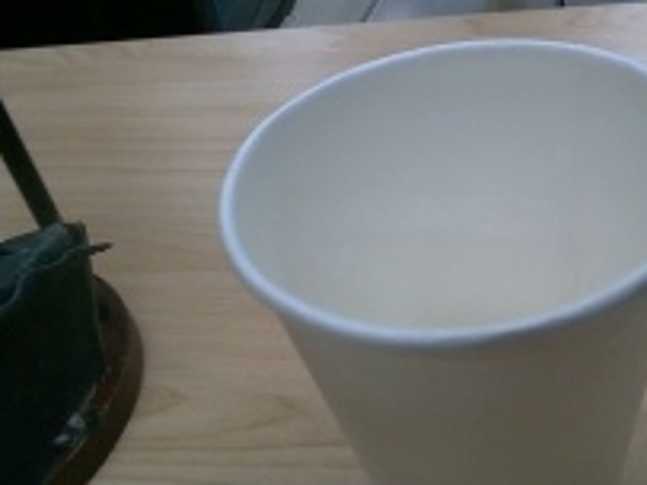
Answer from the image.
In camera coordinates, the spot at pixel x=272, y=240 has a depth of 12 centimeters.
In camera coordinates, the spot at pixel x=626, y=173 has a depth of 12 centimeters.
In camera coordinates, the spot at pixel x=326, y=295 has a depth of 14 centimeters.
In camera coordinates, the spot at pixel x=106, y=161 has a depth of 32 centimeters.
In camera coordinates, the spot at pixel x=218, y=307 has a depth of 23 centimeters.
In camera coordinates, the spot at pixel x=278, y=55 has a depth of 36 centimeters.
